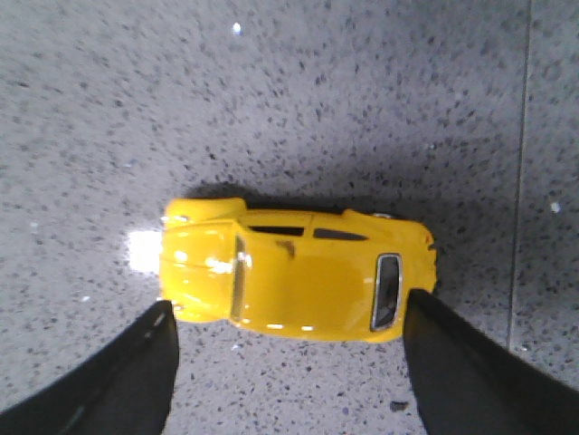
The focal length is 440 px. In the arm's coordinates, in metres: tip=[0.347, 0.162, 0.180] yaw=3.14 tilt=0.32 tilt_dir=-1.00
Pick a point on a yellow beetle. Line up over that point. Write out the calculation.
Yellow beetle: at (306, 275)
Spot straight below the gripper: (313, 296)
Error right in the picture ≈ -0.003 m
Error up in the picture ≈ 0.006 m
Picture right, in the arm's axes = (cos(yaw), sin(yaw)) = (cos(3.14), sin(3.14)) = (-1.000, 0.002)
Picture up, in the arm's axes = (-sin(yaw), cos(yaw)) = (-0.002, -1.000)
Move = error right × picture right + error up × picture up = -0.003 × (-1.000, 0.002) + 0.006 × (-0.002, -1.000) = (0.003, -0.006) m
New position = tip + move = (0.347, 0.162) + (0.003, -0.006) = (0.350, 0.156) m
Distance to move = √(0.003² + (-0.006)²) = 0.007 m
Lined up before moving (within 0.02 m)? 0.007 < 0.02, so yes
